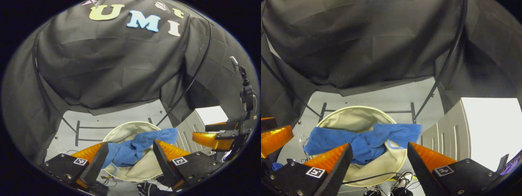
Q1. How much deeper does the spot at (x=456, y=85) sit in the image than the spot at (x=352, y=25) (centimeters)? Roughly is fine.
A1. around 38 cm

Q2. Taking depth into account, what's the distance between the spot at (x=406, y=25) and the spot at (x=360, y=35) (centimeters)? Roughly is fine.
A2. around 33 cm

Q3. Depth estimate for the spot at (x=294, y=41), please. (Unit: centimeters) Roughly is fine.
A3. around 46 cm

Q4. Quick one: depth of the spot at (x=371, y=43) (centimeters)? Roughly is fine.
A4. around 68 cm

Q5. What's the distance to the spot at (x=360, y=35) from the camera position (centimeters)? Roughly is fine.
A5. around 61 cm

